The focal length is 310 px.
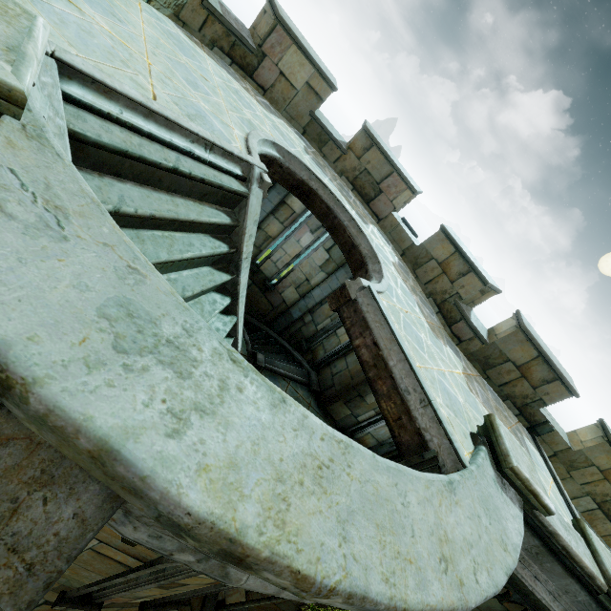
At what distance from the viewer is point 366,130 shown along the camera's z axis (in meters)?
8.56

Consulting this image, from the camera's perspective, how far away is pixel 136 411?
46.7 inches

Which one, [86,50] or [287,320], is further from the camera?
[287,320]

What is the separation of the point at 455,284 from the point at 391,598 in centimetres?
753

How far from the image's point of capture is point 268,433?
62.7 inches

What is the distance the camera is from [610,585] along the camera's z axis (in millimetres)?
4531

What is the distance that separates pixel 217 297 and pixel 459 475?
343 centimetres

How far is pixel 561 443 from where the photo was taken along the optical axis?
795cm

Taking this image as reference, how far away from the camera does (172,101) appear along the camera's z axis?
3445 millimetres

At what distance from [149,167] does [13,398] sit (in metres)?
2.51

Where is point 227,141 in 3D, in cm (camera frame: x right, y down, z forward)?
(-102, -215, 401)

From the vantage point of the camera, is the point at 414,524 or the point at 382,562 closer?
the point at 382,562

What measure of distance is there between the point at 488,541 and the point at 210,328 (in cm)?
304

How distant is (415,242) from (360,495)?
8366 millimetres

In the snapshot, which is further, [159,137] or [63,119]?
[159,137]

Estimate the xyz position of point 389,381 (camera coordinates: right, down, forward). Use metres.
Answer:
(1.13, 1.02, 4.10)

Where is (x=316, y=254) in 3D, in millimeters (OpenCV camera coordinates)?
(379, -1762, 10539)

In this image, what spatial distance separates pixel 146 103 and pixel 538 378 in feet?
30.0

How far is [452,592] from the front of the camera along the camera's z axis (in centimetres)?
194

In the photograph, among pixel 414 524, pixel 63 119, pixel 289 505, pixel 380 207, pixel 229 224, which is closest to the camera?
pixel 289 505

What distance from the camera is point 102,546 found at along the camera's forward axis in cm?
259

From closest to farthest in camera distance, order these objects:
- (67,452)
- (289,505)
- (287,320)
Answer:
(67,452) < (289,505) < (287,320)

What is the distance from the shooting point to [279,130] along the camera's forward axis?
680 centimetres
